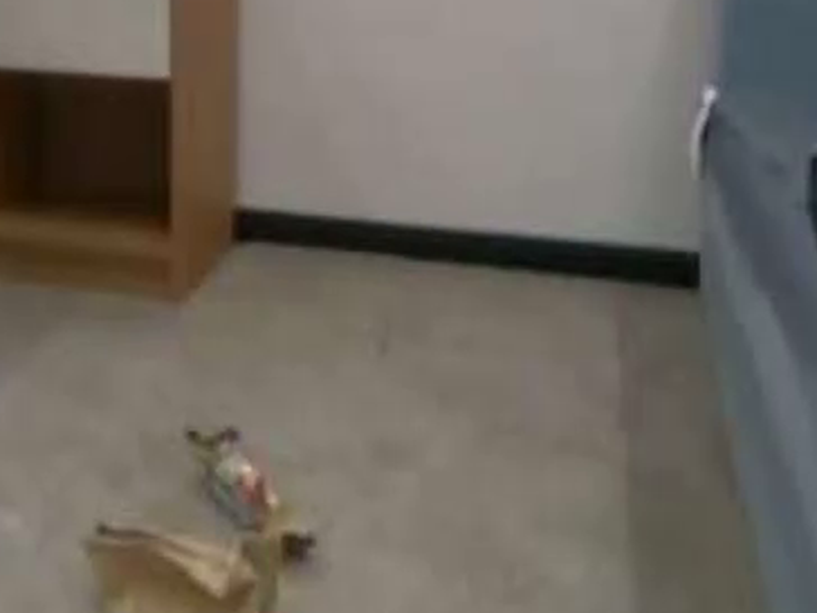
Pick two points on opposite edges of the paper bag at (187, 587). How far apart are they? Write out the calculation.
Real size ~ 17.2 cm
Edge pixels: (97, 581), (276, 594)
Size in the image = sqrt((276 - 97)**2 + (594 - 581)**2) = 179 px
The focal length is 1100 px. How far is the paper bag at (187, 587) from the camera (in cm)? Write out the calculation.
Distance from the camera = focal length * real size / size in the image = 1100 * 17.2 / 179 = 105.7 cm
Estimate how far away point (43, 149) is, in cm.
210.7
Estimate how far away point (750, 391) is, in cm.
97.9
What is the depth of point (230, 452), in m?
1.26
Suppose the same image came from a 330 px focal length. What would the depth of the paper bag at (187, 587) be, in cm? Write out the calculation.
Distance from the camera = focal length * real size / size in the image = 330 * 17.2 / 179 = 31.7 cm
